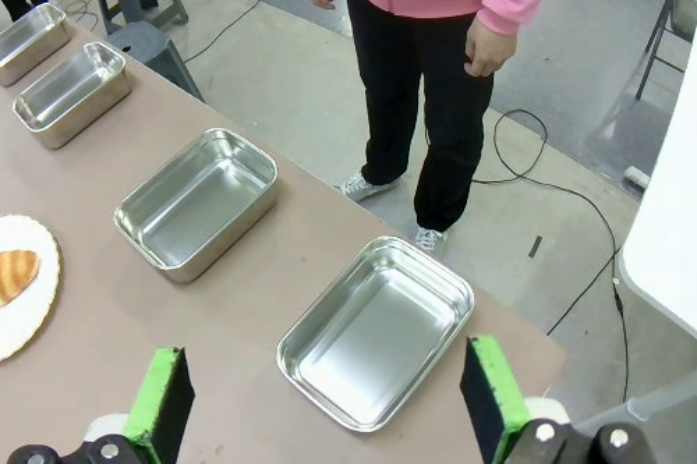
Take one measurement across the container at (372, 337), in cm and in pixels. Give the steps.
Real size ≈ 18.4 cm
Edge pixels: (316, 403), (434, 262)
Size in pixels = √((434 − 316)² + (403 − 262)²) = 184 px
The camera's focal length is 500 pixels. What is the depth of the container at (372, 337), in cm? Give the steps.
Distance from the camera = focal length × real size / size in pixels = 500 × 18.4 / 184 = 50.0 cm
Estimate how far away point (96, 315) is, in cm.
56.1
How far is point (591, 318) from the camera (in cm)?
135.6
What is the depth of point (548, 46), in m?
2.009
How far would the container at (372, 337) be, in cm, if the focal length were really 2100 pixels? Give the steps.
Distance from the camera = focal length × real size / size in pixels = 2100 × 18.4 / 184 = 210.0 cm
